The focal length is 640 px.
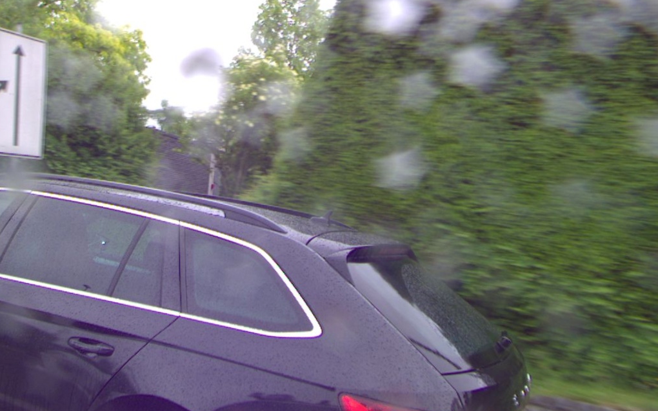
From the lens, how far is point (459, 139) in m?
6.01

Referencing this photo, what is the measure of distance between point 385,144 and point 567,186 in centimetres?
156

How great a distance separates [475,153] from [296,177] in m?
1.75

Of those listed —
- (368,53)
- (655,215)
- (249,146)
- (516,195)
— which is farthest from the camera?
(249,146)

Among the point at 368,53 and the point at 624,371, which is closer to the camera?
the point at 624,371

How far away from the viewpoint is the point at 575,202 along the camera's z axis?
5620 millimetres

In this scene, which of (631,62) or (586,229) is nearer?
(586,229)

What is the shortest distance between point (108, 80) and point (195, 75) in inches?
161

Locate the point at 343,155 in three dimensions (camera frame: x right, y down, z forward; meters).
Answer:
(0.12, -0.48, 6.29)

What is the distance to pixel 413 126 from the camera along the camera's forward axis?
6122mm

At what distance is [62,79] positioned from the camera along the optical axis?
1016 cm

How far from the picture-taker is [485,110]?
611 centimetres

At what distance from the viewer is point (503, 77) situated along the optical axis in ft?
20.2

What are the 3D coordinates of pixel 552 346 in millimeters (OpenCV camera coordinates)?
(1836, 1138, 5761)

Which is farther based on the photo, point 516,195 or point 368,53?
point 368,53

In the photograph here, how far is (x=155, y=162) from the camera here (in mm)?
12197

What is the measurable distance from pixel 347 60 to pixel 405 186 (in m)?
1.50

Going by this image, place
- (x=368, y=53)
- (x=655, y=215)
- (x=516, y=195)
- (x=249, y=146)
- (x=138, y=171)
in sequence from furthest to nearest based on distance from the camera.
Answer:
(x=249, y=146) > (x=138, y=171) > (x=368, y=53) > (x=516, y=195) > (x=655, y=215)

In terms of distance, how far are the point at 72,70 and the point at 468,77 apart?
23.2ft

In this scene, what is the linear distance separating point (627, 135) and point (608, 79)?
1.93ft

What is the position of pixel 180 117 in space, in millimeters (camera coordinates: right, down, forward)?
(-2877, -1636, 12024)

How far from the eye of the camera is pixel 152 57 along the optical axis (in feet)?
67.8

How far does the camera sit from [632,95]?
5854mm
